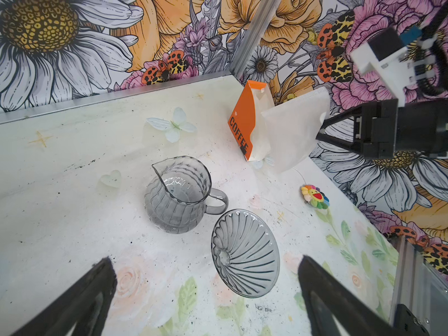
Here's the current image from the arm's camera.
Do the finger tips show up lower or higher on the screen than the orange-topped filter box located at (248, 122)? Lower.
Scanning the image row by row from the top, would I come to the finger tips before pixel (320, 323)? Yes.
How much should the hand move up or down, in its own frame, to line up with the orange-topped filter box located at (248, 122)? 3.5 cm down.
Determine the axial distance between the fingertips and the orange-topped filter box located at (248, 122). 37.8 cm.
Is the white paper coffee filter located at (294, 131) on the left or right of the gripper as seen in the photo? Right.
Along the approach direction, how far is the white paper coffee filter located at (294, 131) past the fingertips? 24.4 cm.
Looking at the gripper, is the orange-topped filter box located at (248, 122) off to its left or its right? Right.
